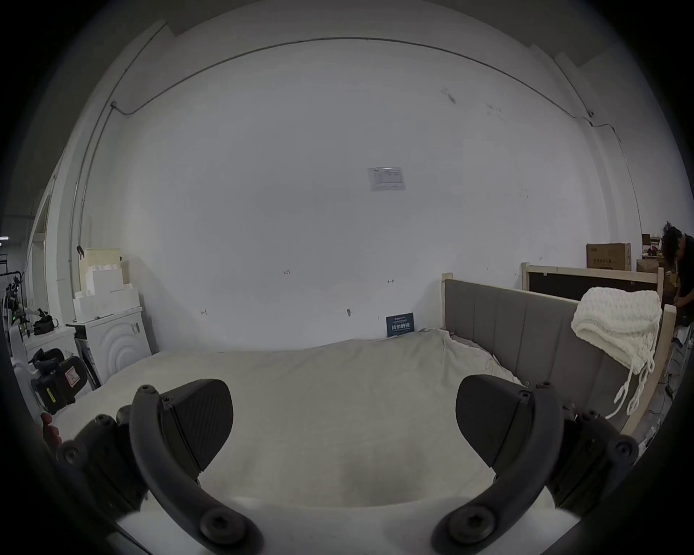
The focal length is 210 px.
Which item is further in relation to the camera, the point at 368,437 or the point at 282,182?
the point at 282,182

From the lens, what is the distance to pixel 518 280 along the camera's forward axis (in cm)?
127.2

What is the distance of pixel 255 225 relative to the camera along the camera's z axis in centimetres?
114.8

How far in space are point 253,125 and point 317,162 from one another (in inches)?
23.56

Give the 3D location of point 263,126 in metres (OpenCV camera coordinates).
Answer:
(-0.582, -1.053, 1.097)

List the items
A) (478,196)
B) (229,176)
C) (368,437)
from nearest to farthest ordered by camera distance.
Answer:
1. (368,437)
2. (229,176)
3. (478,196)

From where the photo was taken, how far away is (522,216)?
1.231 metres

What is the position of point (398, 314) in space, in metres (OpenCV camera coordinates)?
(0.317, 0.224, 1.235)

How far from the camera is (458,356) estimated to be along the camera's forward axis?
0.759m

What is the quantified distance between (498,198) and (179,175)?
2.433 metres

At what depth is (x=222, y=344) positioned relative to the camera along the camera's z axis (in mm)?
1183

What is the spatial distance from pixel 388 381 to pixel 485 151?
173.9cm

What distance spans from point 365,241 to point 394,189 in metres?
0.383

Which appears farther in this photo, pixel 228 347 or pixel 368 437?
pixel 228 347

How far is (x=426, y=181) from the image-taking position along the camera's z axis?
1184 millimetres

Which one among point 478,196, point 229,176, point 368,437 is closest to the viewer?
point 368,437

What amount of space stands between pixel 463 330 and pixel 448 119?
4.988ft

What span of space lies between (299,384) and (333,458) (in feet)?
1.334

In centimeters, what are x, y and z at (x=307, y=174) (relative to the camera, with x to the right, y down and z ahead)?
(-24.5, -63.7, 114.4)

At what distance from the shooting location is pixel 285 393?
686 millimetres

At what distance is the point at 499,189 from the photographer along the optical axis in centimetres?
120.6

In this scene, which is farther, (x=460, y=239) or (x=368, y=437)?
(x=460, y=239)

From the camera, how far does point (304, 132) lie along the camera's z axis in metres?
1.118
